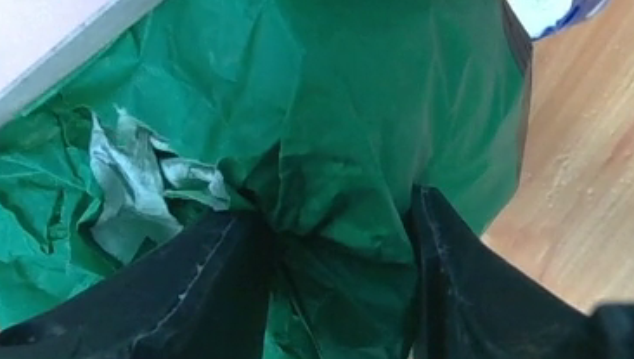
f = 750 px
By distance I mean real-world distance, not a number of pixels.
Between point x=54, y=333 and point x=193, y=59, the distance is 5.9 cm.
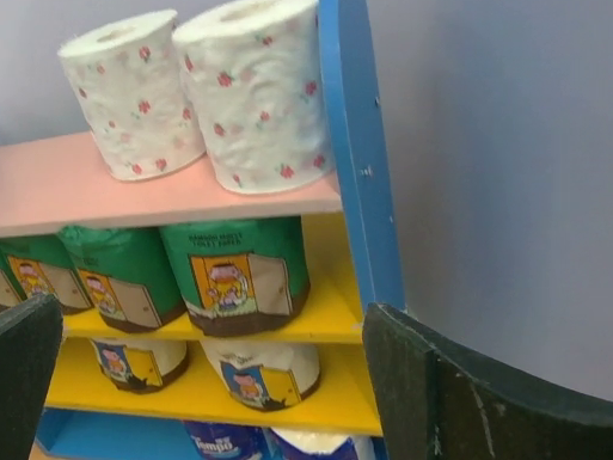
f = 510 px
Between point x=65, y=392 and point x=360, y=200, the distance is 47.8 cm.
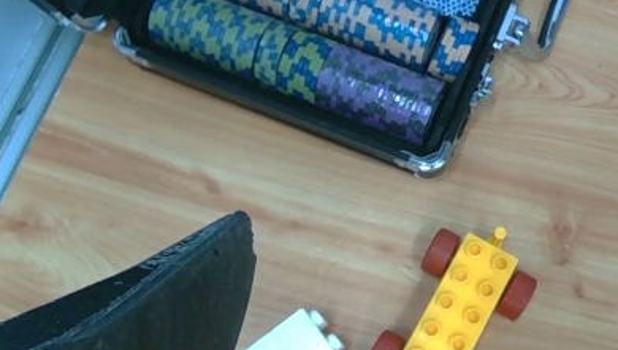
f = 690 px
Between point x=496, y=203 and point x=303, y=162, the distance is 11.9 cm.
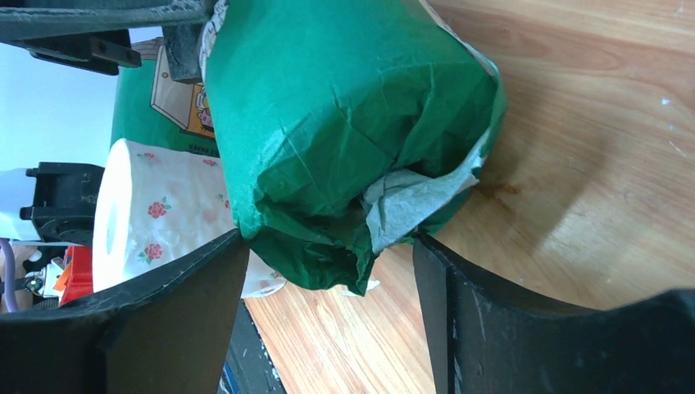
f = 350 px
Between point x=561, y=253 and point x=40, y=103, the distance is 75.0 cm.
